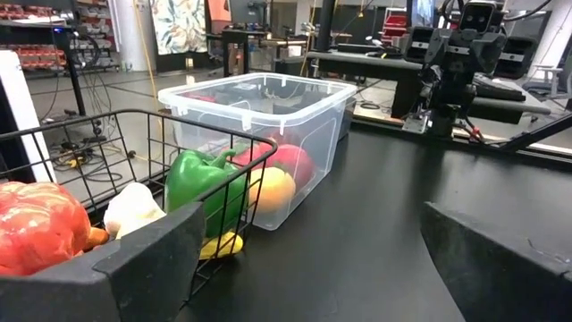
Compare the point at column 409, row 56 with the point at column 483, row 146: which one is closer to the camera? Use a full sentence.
Comparing the point at column 409, row 56 and the point at column 483, row 146, the smaller distance from the camera belongs to the point at column 409, row 56.

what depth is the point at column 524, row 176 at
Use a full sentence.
The point at column 524, row 176 sits 53.3 centimeters from the camera.

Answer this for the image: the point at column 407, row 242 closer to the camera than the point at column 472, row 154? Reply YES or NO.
YES

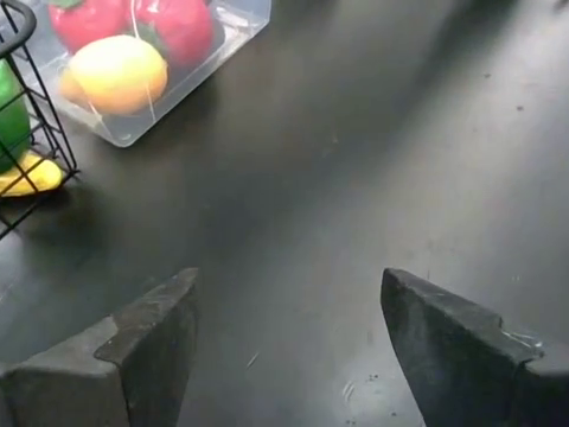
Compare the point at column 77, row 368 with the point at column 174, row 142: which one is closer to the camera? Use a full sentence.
Comparing the point at column 77, row 368 and the point at column 174, row 142, the smaller distance from the camera belongs to the point at column 77, row 368.

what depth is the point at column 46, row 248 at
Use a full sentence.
The point at column 46, row 248 sits 25.1 centimeters from the camera.

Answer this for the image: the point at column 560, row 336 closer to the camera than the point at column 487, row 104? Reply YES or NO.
YES

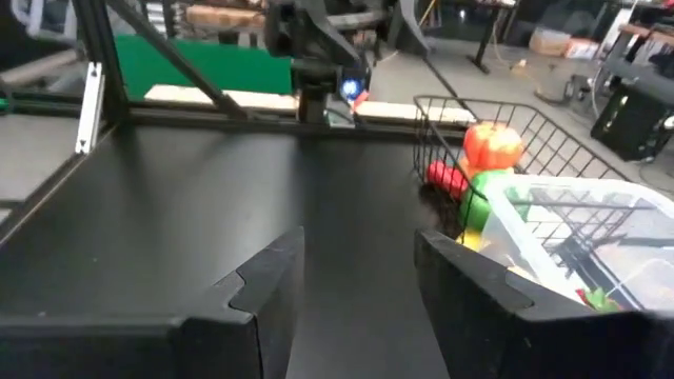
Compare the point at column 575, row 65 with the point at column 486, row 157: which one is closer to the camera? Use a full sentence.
Comparing the point at column 575, row 65 and the point at column 486, row 157, the smaller distance from the camera belongs to the point at column 486, row 157.

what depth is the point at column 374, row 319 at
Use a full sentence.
The point at column 374, row 319 sits 36.0 centimeters from the camera.

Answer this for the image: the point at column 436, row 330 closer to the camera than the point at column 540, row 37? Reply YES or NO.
YES

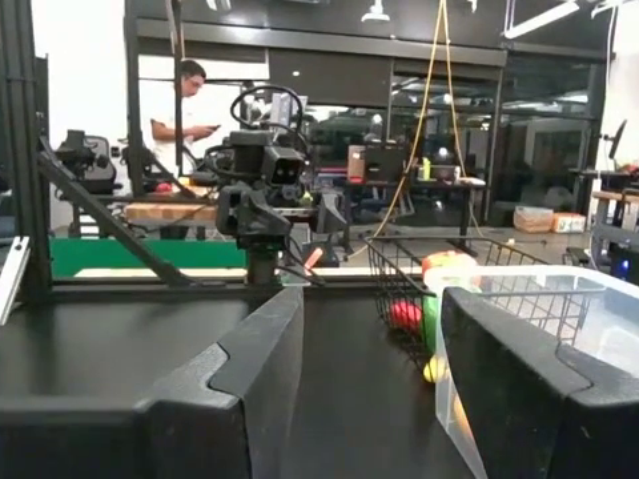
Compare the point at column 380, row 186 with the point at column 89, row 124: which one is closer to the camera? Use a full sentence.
Comparing the point at column 380, row 186 and the point at column 89, row 124, the smaller distance from the camera belongs to the point at column 89, row 124.

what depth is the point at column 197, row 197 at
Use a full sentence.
The point at column 197, row 197 sits 186.8 centimeters from the camera.

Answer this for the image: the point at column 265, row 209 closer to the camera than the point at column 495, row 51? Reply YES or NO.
YES

